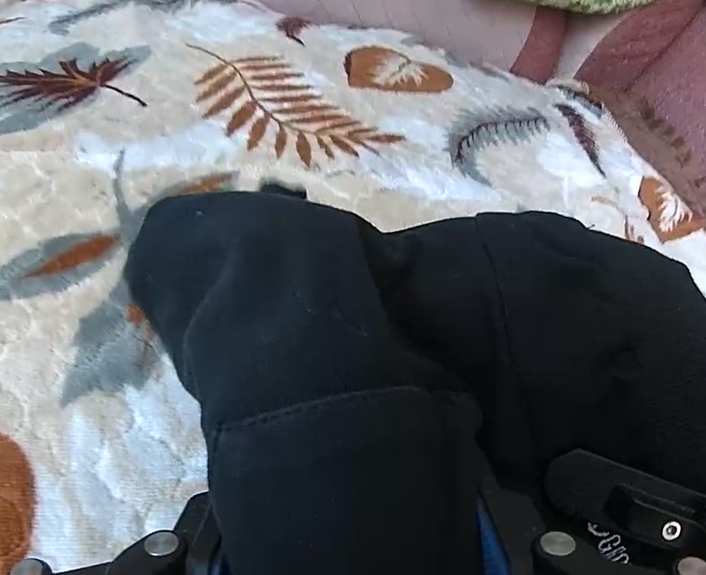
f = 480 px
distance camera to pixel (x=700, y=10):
568 mm
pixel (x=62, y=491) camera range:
129 mm
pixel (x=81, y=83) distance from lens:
276 mm
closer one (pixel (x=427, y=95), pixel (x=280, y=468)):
pixel (x=280, y=468)
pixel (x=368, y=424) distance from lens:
96 mm
